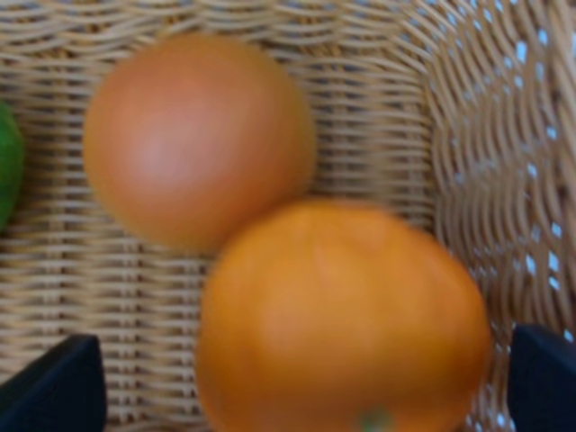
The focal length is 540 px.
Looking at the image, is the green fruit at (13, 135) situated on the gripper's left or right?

left

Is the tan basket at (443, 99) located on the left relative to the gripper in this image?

nope

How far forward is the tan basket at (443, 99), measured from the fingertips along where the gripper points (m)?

0.086m

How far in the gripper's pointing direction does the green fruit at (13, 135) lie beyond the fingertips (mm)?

70mm

